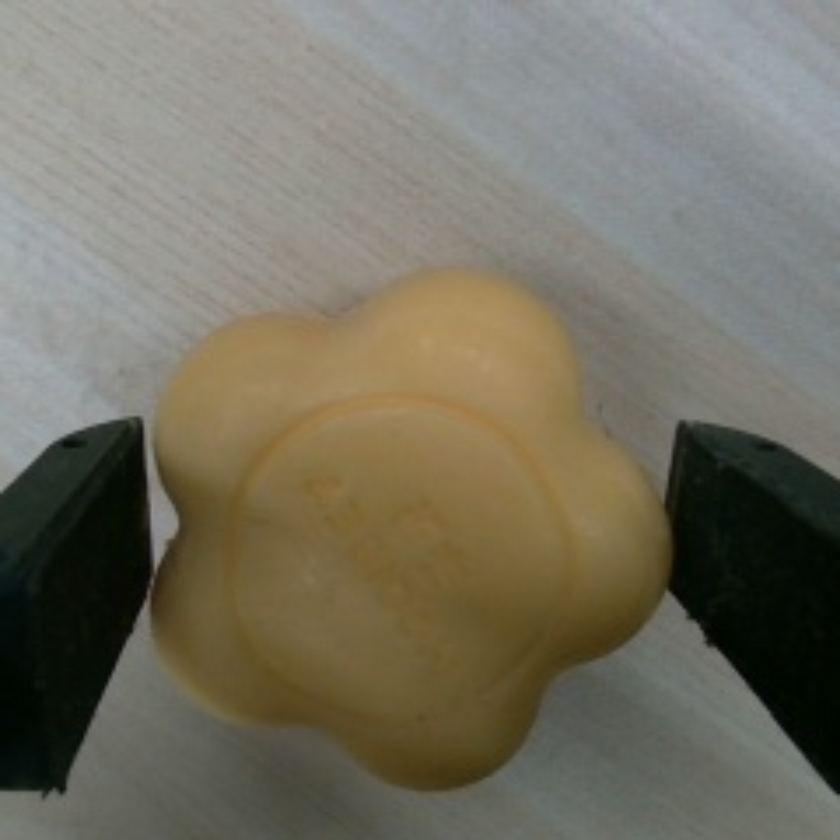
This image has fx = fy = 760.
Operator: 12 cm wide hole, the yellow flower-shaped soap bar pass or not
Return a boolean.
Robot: true
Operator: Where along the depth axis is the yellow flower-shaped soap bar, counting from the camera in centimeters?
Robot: 7.7 cm
